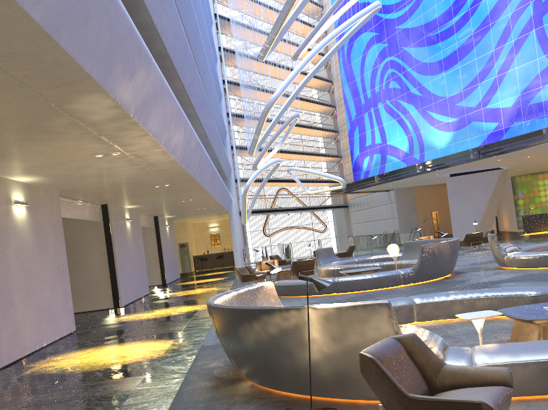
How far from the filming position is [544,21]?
28.5m

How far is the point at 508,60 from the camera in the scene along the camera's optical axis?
30807 millimetres

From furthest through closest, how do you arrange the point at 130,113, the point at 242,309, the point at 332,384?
the point at 130,113, the point at 242,309, the point at 332,384

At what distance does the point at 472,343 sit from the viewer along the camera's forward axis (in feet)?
26.7

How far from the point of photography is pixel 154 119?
9.79 m

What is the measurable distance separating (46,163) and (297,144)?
48154 millimetres

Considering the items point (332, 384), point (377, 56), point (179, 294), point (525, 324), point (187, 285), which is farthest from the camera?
point (377, 56)

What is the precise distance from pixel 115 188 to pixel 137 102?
8725 mm

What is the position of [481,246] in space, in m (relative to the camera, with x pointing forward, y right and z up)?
(30.48, 9.85, -1.97)

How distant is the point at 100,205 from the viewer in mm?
21006

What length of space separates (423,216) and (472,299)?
43.7 meters

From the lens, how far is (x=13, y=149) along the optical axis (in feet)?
31.4

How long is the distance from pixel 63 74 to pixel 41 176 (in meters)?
7.22

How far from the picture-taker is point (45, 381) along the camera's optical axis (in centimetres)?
918

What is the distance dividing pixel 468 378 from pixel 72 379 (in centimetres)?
618

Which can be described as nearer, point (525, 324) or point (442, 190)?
point (525, 324)

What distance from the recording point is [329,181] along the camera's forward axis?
208 feet

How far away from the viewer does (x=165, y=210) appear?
28776 mm

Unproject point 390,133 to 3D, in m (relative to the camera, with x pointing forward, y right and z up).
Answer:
(41.71, 7.50, 4.60)

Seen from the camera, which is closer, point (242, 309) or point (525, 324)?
point (242, 309)

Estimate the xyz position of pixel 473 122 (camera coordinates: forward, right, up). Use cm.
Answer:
(3365, 1036, 426)

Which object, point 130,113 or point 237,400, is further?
point 130,113

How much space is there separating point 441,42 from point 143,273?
21087 millimetres
